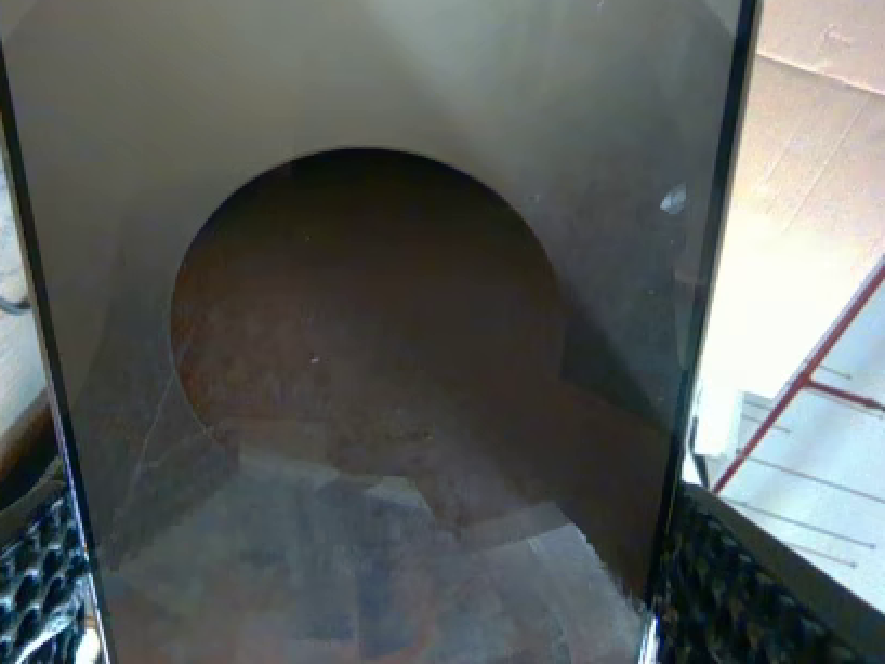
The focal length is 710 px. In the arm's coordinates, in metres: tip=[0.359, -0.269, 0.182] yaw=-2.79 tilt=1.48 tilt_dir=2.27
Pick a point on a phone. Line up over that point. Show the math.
Phone: at (366, 321)
Where the gripper would land: (364, 525)
Gap right in the image ≈ 0.029 m
Gap up in the image ≈ 0.013 m
Image right, in the arm's axes = (cos(yaw), sin(yaw)) = (cos(-2.79), sin(-2.79)) = (-0.939, -0.344)
Image up, in the arm's axes = (-sin(yaw), cos(yaw)) = (0.344, -0.939)
Move = gap right × image right + gap up × image up = 0.029 × (-0.939, -0.344) + 0.013 × (0.344, -0.939) = (-0.023, -0.022) m
New position = tip + move = (0.359, -0.269) + (-0.023, -0.022) = (0.336, -0.291) m
Length of the move = √((-0.023)² + (-0.022)²) = 0.032 m
Lined up before the move (within 0.02 m)? 0.032 ≥ 0.02, so no
